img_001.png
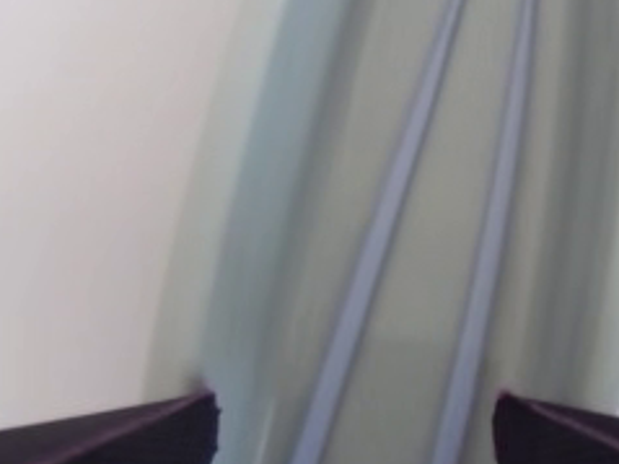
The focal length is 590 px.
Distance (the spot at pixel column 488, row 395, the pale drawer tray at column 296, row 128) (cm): 8.1
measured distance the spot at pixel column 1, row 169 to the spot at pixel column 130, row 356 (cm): 8.2
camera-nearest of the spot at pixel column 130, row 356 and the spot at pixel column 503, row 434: spot at pixel column 503, row 434
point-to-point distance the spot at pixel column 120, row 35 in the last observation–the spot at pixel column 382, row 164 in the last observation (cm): 10.2
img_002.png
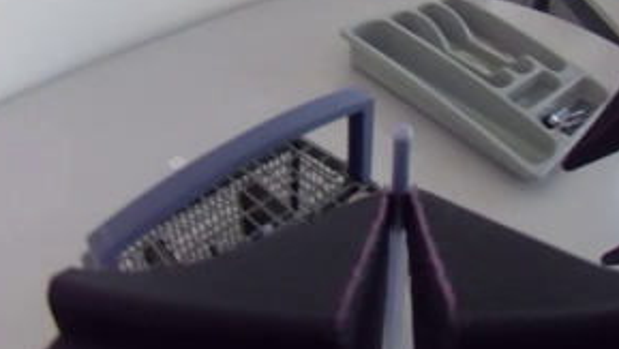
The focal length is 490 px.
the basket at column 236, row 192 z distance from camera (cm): 38.3
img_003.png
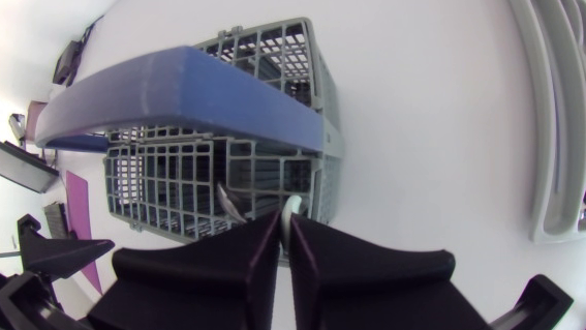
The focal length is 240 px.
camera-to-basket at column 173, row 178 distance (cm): 15.7
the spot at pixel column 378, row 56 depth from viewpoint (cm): 22.0
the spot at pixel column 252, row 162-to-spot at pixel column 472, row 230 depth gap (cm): 6.3
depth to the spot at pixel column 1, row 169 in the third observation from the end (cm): 18.1
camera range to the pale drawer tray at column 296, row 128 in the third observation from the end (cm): 14.3
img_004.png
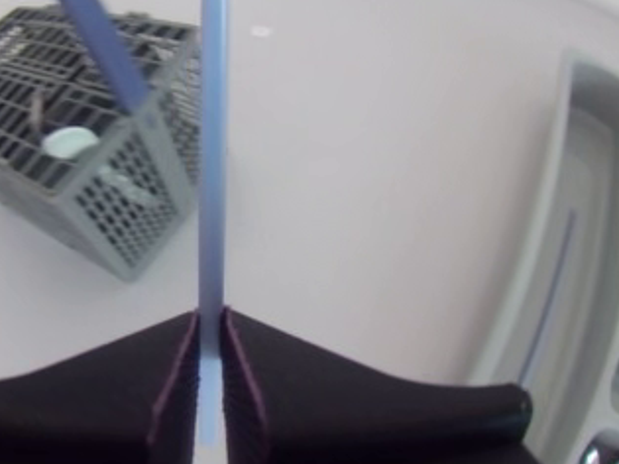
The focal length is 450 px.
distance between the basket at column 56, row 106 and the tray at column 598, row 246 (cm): 40.0
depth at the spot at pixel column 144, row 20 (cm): 26.6
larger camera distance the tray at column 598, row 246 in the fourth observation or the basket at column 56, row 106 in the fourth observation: tray
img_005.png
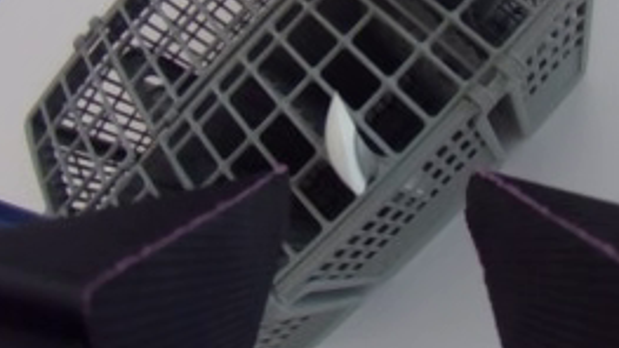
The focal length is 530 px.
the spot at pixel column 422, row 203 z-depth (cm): 20.3
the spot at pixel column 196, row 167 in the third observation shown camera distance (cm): 14.6
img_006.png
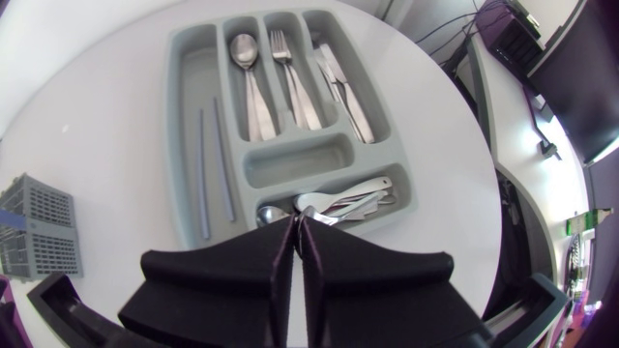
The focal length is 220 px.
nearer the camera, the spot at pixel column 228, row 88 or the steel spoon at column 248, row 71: spot at pixel column 228, row 88
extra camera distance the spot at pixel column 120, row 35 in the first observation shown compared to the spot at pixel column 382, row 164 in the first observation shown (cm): 2.9
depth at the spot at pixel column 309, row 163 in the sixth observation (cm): 26.6
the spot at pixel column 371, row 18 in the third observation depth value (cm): 22.0
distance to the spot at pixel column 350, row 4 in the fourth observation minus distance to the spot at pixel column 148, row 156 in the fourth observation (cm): 20.9
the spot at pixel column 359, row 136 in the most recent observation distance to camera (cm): 29.5
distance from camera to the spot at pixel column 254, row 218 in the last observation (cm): 21.4
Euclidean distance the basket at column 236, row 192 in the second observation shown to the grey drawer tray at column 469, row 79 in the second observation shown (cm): 40.5
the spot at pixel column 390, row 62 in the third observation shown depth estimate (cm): 21.6
